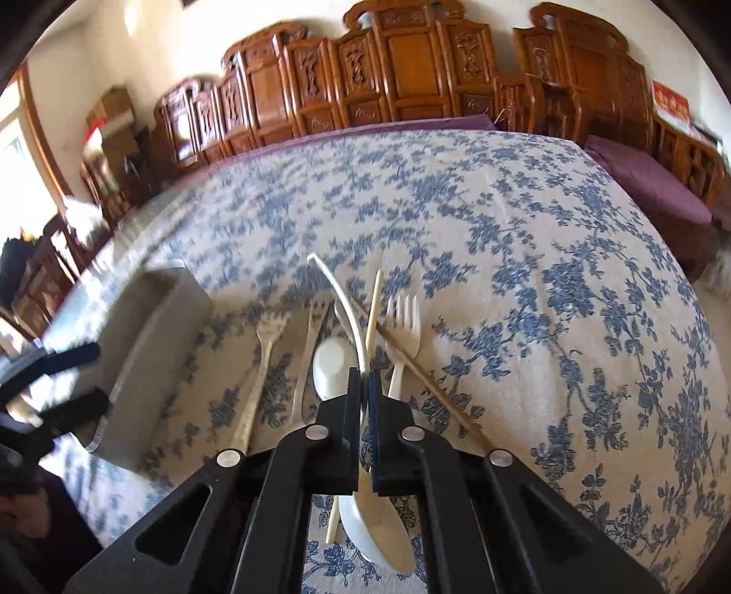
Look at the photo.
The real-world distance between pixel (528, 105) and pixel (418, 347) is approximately 27 in.
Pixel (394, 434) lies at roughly 3 in from the camera.
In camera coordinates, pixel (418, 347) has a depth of 7 in.
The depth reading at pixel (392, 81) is 35 in.
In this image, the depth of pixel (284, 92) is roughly 40 in.
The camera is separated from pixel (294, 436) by 3 in.
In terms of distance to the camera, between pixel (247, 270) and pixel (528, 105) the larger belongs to pixel (528, 105).
